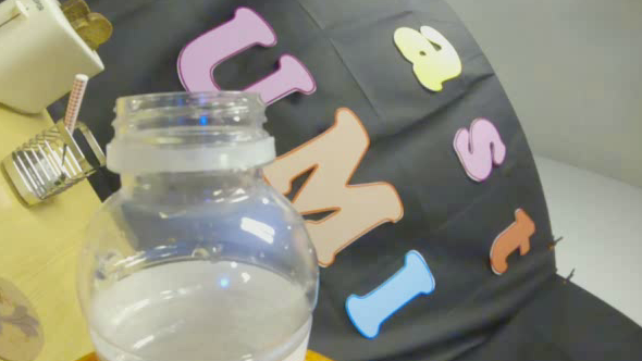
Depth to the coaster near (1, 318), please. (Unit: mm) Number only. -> 170
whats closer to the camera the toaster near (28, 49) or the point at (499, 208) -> toaster near (28, 49)
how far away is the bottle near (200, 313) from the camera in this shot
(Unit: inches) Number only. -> 2.8
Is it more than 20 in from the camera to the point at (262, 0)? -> yep
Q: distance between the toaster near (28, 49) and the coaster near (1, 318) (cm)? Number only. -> 36.9
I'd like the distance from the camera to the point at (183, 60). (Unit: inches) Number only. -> 33.2
